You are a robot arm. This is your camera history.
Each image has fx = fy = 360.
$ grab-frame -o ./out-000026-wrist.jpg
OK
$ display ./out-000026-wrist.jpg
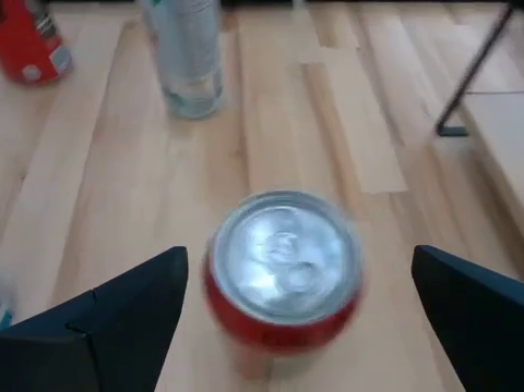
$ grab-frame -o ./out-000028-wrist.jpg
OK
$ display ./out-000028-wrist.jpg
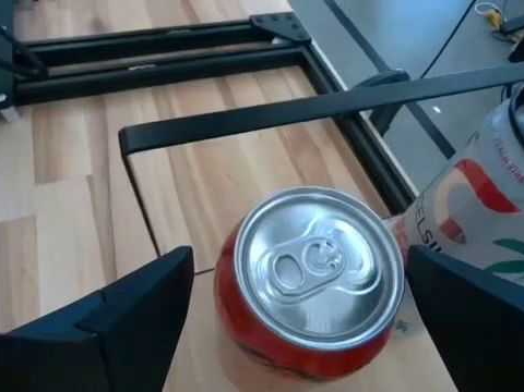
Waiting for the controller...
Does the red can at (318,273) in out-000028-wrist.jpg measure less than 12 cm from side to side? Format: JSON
{"result": true}

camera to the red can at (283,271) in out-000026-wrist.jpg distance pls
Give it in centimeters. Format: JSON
{"result_cm": 12.7}

